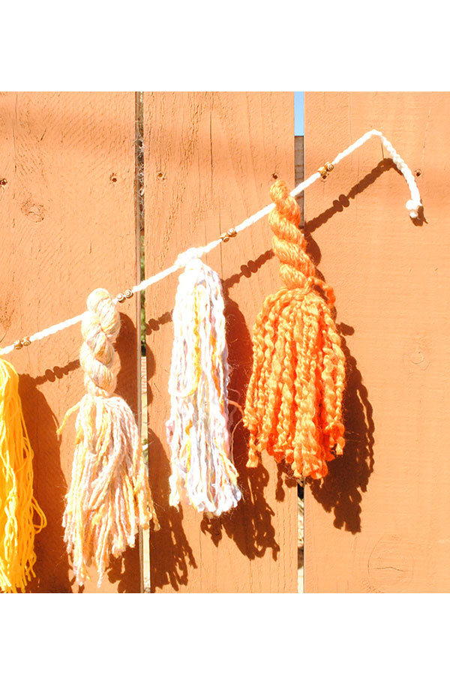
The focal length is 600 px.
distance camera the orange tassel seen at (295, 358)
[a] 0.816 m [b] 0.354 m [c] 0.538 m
c

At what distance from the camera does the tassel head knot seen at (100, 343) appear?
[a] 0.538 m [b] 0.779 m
a

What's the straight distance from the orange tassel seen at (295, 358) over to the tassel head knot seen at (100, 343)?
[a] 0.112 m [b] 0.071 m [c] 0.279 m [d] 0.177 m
d

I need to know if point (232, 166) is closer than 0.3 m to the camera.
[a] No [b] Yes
a

